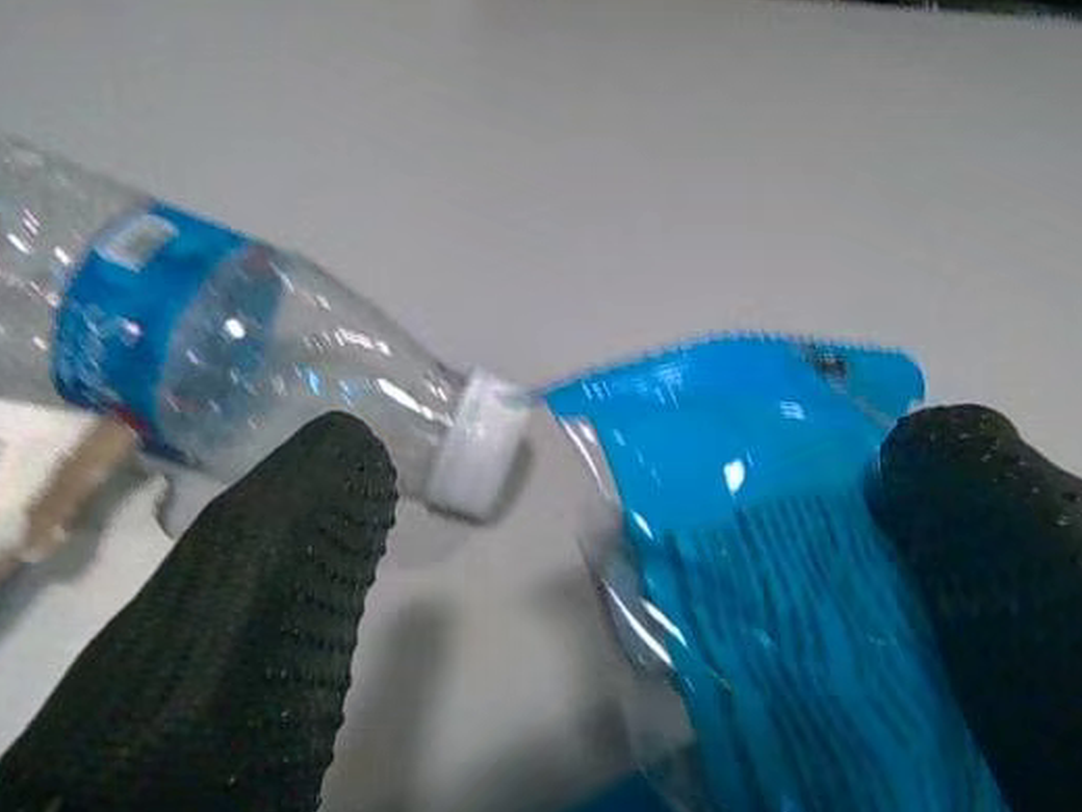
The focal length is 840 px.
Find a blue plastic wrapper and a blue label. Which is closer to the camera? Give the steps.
Blue plastic wrapper: at (797, 727), depth ≈ 8.0 cm
Blue label: at (144, 269), depth ≈ 16.0 cm
Depths: 8.0 < 16.0
Closer to the camera: blue plastic wrapper
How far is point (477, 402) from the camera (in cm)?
17.6
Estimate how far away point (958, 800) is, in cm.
7.7
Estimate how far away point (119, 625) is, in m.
0.06
